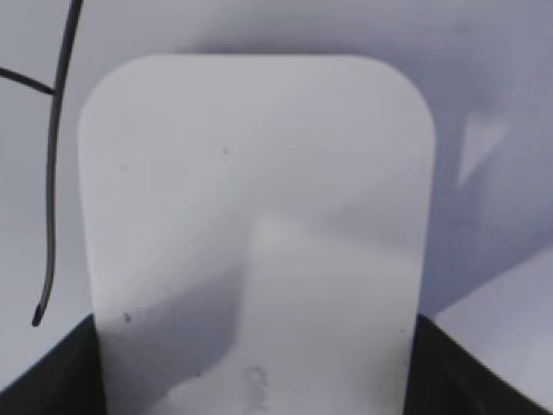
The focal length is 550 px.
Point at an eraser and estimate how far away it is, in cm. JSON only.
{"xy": [256, 242], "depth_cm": 9.9}
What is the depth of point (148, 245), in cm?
9.8
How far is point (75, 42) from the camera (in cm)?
12.0
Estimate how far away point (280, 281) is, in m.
0.101
